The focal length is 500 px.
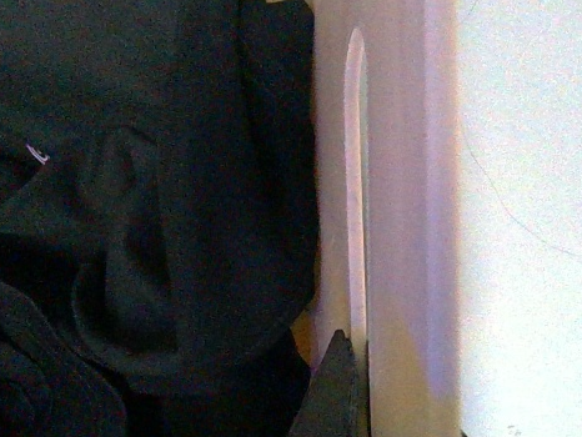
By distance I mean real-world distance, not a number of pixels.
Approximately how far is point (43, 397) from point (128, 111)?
126mm

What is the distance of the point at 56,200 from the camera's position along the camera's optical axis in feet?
0.679

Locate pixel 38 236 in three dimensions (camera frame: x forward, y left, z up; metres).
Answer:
(0.210, 0.106, -0.008)

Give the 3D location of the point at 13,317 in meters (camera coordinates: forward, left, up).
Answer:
(0.207, 0.116, -0.041)

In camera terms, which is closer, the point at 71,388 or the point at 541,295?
the point at 71,388

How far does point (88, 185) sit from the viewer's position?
0.208 metres

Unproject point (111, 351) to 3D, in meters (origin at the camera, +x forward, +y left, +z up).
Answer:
(0.181, 0.065, -0.049)

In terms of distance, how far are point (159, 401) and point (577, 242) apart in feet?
0.842

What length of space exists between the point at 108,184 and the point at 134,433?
106 mm

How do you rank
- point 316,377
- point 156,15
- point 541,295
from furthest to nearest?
point 541,295, point 156,15, point 316,377

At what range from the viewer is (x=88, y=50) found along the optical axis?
20.0 cm

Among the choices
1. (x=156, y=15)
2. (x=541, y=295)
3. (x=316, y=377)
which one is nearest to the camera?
(x=316, y=377)

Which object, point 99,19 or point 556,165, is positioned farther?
point 556,165

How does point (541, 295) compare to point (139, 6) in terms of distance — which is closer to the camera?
point (139, 6)

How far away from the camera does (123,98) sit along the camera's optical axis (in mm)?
202

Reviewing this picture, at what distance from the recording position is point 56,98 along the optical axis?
0.677ft

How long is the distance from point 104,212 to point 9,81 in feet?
0.217

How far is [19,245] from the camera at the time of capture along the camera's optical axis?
211 millimetres

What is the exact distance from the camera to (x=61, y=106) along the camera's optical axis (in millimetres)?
207

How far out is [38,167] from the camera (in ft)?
0.719

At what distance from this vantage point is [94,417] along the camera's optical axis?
0.209 meters

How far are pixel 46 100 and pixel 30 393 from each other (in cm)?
12.3
